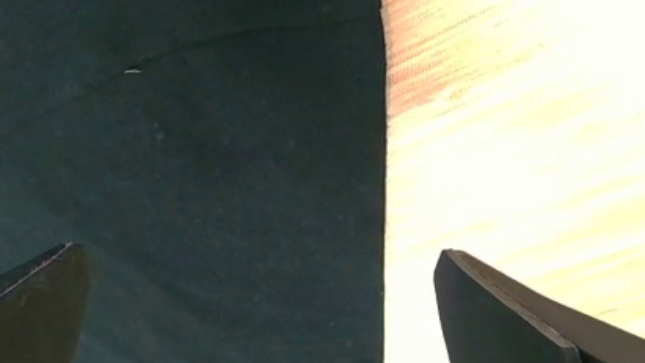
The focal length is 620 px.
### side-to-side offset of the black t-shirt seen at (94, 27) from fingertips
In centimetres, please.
left: 5.4cm

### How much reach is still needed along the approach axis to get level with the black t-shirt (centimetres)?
8.4cm

